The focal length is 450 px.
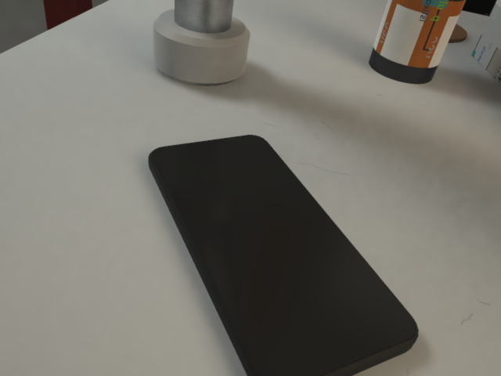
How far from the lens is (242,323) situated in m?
0.17

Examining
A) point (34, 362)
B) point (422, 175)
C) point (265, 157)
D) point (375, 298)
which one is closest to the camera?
point (34, 362)

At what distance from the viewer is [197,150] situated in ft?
0.82

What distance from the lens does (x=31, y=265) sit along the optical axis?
0.18 meters

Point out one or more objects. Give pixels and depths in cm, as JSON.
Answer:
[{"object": "phone", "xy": [278, 263], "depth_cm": 19.2}]

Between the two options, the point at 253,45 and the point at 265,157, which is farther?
the point at 253,45

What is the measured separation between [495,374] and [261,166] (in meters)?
0.14

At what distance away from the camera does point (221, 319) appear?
0.17 metres

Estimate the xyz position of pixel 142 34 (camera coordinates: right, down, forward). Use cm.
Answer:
(-9.3, -13.3, 38.7)

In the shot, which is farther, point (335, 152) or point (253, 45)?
point (253, 45)

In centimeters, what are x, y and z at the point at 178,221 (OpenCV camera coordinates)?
(-3.3, 1.5, 20.6)

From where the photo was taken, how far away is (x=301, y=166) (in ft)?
0.87

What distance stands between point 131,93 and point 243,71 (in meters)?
0.09

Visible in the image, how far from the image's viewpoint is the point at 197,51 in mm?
307

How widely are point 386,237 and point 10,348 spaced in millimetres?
171

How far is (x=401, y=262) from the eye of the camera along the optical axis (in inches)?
8.46

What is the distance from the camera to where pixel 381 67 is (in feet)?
1.28

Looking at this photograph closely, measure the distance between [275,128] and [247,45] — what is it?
79 mm
